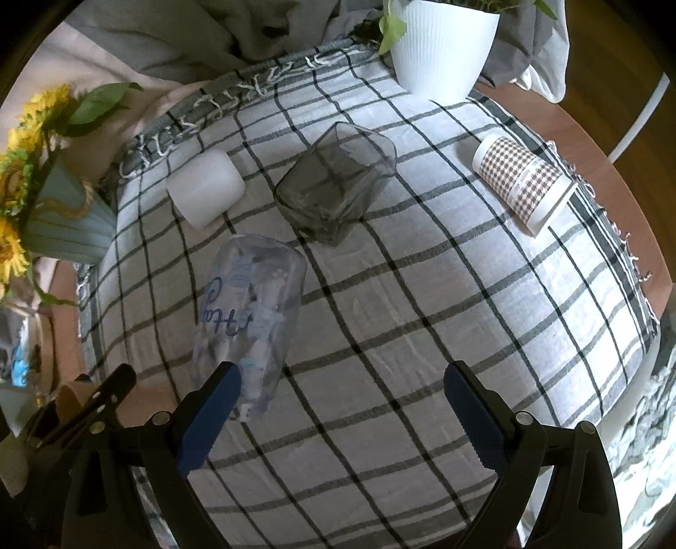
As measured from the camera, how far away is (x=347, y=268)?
0.709 ft

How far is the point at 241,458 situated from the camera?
183mm

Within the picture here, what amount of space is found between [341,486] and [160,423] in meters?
0.171

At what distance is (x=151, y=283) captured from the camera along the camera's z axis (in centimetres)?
23.9

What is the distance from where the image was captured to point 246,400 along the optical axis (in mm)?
149

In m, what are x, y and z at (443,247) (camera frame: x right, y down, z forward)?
(0.088, -0.037, 0.211)

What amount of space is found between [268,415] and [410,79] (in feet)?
1.362

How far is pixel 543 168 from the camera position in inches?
6.02

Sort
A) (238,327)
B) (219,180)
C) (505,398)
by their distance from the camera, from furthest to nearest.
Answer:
(219,180) → (505,398) → (238,327)

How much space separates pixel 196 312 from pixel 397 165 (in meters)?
0.247

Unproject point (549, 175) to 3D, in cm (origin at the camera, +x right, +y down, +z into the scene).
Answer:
(17.3, -9.6, 14.9)

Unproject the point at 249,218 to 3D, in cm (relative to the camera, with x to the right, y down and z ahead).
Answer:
(-9.2, -7.1, 24.1)

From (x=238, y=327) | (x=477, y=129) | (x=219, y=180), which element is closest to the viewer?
(x=238, y=327)

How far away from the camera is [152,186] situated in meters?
0.284

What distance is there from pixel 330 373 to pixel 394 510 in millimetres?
137

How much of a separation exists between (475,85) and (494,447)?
46.3cm

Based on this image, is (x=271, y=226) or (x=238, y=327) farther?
(x=271, y=226)

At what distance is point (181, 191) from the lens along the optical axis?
190 mm

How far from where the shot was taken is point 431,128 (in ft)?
0.817

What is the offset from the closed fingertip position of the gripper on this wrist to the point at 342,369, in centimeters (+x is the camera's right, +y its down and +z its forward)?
(0.0, 2.5, 6.6)

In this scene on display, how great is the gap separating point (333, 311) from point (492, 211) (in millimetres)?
179

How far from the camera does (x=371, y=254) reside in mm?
217

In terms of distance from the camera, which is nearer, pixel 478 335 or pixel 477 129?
pixel 478 335

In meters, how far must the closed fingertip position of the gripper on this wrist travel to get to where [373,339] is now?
0.073

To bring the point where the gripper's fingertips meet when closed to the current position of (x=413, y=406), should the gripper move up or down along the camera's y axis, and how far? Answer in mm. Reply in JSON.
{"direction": "down", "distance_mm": 53}

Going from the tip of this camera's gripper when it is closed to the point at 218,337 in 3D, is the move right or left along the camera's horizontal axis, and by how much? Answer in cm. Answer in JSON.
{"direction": "left", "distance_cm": 7.6}

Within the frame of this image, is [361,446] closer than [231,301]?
No
